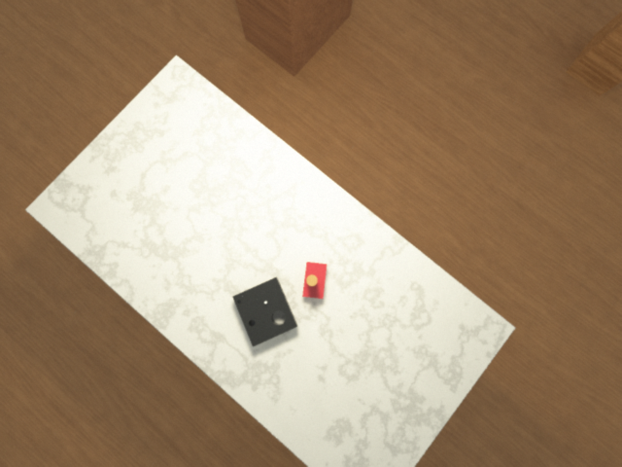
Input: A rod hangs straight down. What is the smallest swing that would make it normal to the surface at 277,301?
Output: 0 deg.
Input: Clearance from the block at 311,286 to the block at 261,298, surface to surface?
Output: 38 mm.
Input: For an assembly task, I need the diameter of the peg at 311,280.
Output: 25 mm.
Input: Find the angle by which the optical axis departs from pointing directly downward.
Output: 8 deg.
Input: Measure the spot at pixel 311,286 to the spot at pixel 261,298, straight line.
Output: 122 mm.
